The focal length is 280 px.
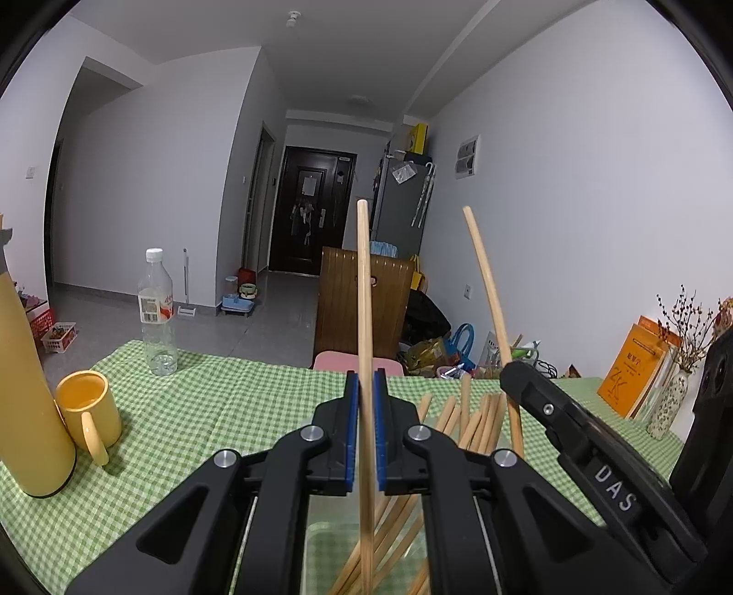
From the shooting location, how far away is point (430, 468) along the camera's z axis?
2.63 inches

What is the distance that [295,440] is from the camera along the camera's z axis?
77mm

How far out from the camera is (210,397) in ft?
1.341

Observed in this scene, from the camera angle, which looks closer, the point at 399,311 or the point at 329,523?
the point at 329,523

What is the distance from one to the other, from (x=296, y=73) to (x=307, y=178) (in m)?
1.967

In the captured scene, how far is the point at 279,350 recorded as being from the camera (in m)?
2.113

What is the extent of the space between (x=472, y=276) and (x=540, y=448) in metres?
1.585

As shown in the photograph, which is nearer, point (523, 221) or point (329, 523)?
point (329, 523)

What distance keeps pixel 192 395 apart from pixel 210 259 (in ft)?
7.536

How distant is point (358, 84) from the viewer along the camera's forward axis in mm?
2560

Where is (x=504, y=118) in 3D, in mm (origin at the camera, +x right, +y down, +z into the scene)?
(957, -1296, 1413)

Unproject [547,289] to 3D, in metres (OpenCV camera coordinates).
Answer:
(0.853, -0.091, 1.106)

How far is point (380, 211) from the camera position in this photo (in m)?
2.840

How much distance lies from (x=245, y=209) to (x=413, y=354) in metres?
2.544

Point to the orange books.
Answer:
(634, 375)

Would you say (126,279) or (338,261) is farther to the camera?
(126,279)

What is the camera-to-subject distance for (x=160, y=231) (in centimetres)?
212.8

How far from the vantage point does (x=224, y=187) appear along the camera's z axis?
2144 millimetres
